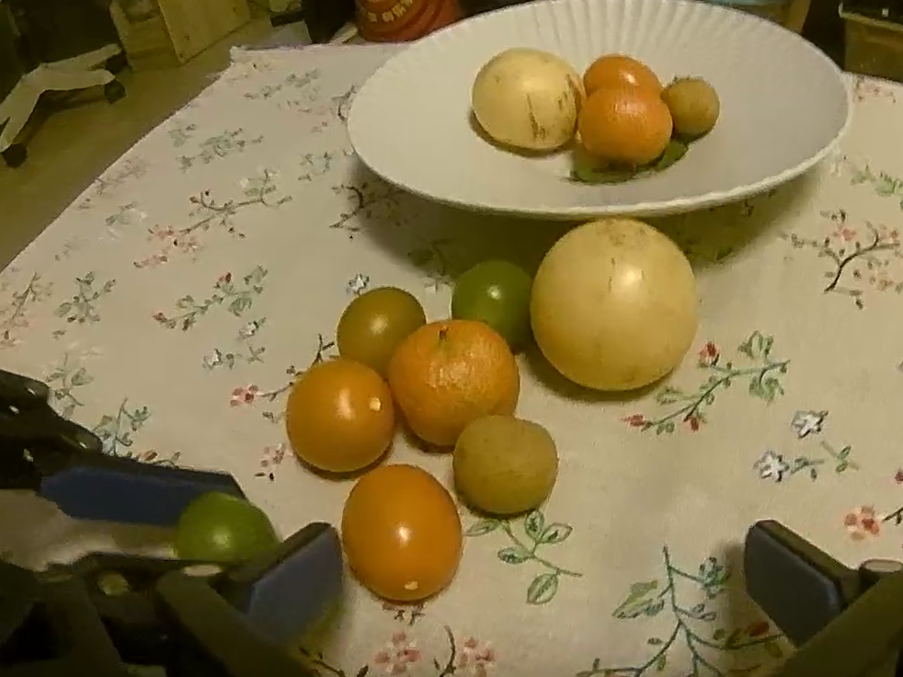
Would nudging the camera rightward bring the green lime at 218,526 closer to the middle of the view? no
If the photo is rotated 180 degrees, on which side of the green lime at 218,526 does the large pale yellow fruit at 611,290 appear, left or right? left
Hooking the large pale yellow fruit at 611,290 and towing it leftward across the picture would take it which way, toward the centre or away from the centre? toward the centre
In top-left-origin pixel coordinates, is the y of the green lime at 218,526 minus the y of the large pale yellow fruit at 611,290 negative or positive? positive
If each object's y is its pixel distance from the top edge of the image, which is nearer zero, the green lime at 218,526 or the large pale yellow fruit at 611,290? the large pale yellow fruit
